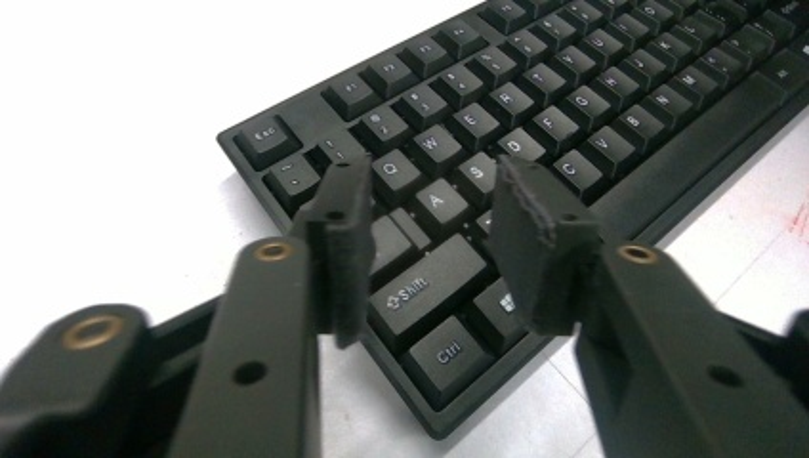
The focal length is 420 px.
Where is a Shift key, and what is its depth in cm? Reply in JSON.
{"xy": [414, 300], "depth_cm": 12.1}
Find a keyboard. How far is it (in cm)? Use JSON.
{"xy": [632, 92], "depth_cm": 16.4}
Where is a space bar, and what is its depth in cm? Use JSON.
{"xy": [643, 195], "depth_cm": 14.3}
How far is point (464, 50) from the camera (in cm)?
17.4
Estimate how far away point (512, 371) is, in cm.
11.6
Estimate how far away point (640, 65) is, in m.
0.17
